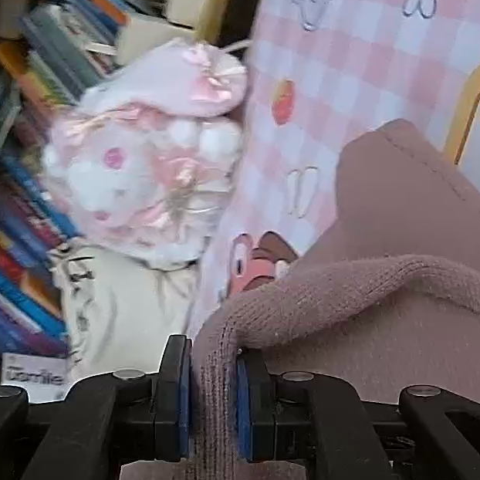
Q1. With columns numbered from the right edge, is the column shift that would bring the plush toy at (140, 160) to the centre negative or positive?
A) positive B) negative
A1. B)

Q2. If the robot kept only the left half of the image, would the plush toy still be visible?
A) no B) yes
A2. B)

